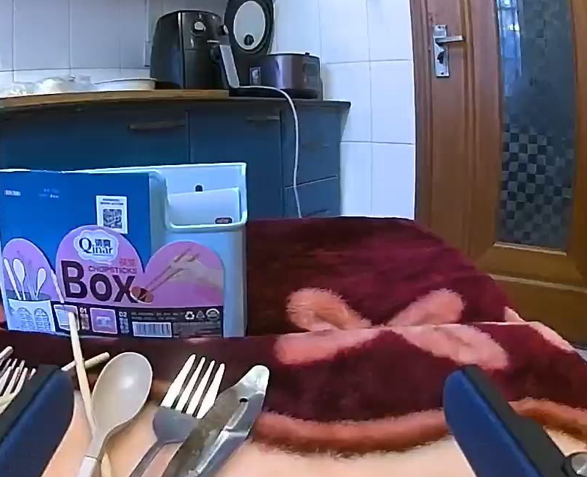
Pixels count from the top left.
**Question:** distance camera the wooden door near (527, 61)
No need to be exact. Don't use digits.
**Answer:** one hundred twenty-two centimetres

**Question:** Not the pixel distance, the real one: how far is the wooden door near (527, 61) from the holder near (124, 256)? No need to be exact. Don't use digits.
**Answer:** one hundred forty-one centimetres

**Question:** distance from point (254, 122) to point (568, 199)? No need to be exact. Don't use digits.
**Answer:** one hundred two centimetres

**Question:** Quick one: depth of the holder near (124, 256)? No need to be exact. Don't use digits.
**Answer:** twenty-seven centimetres

**Question:** Work out which of point (175, 406) and point (565, 113) is closer to the camera.
**Answer:** point (175, 406)

